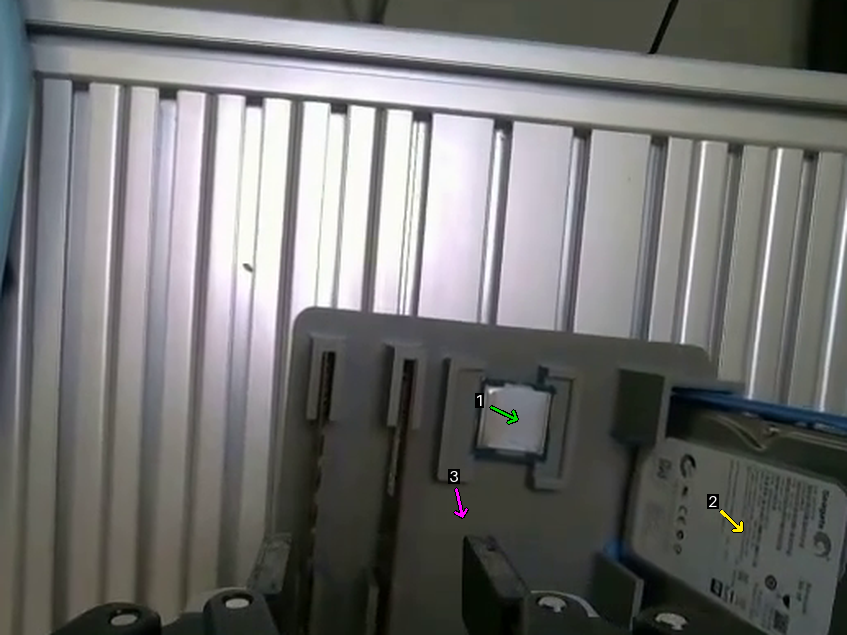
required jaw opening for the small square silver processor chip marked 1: 3.3 centimeters
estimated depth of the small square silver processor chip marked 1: 30.2 centimeters
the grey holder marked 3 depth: 31.5 centimeters
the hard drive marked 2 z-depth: 24.2 centimeters
